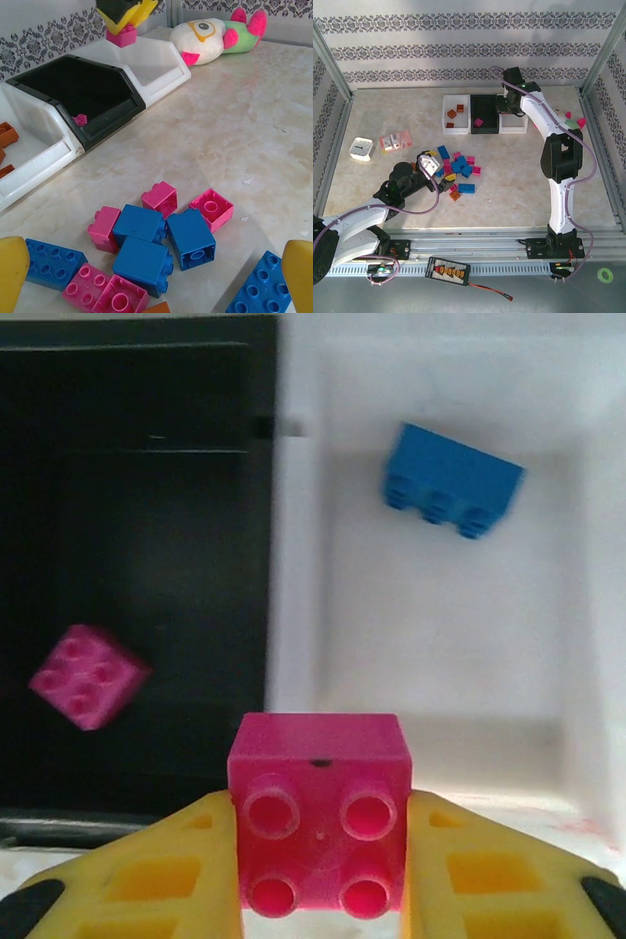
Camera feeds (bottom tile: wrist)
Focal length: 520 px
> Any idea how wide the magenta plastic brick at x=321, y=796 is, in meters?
0.027 meters
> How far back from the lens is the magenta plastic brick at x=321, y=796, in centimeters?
8.5 centimeters
